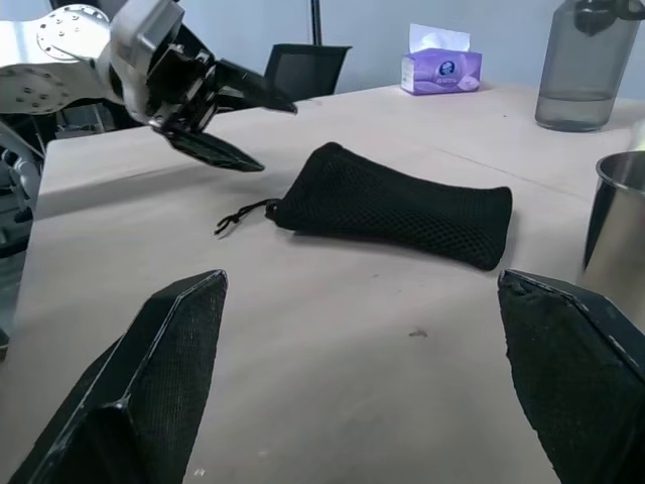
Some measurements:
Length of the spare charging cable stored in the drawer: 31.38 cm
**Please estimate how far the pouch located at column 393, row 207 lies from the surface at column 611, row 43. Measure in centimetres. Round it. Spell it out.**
Thirty-six centimetres

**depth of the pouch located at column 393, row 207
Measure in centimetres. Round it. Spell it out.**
Twenty-seven centimetres

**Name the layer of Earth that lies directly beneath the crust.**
The mantle lies directly beneath Earth's crust.

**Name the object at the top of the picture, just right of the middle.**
It is a purple pack of tissues with a white tissue sticking out.

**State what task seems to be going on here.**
Two robot grippers appear to be getting ready to handle the black mesh bag on the table.

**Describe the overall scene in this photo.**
A pale tabletop is seen from between two dark gripper fingers, with a black mesh drawstring bag lying on it. Another robot arm with a black gripper reaches in from the upper left. A purple tissue pack, a clear container with some liquid and a shiny metal cup are also on the table, and a dark chair stands behind it.

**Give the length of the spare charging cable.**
The spare charging cable is 31.38 cm long.

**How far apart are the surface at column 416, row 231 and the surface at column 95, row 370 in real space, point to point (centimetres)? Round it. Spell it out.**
Twenty-one centimetres

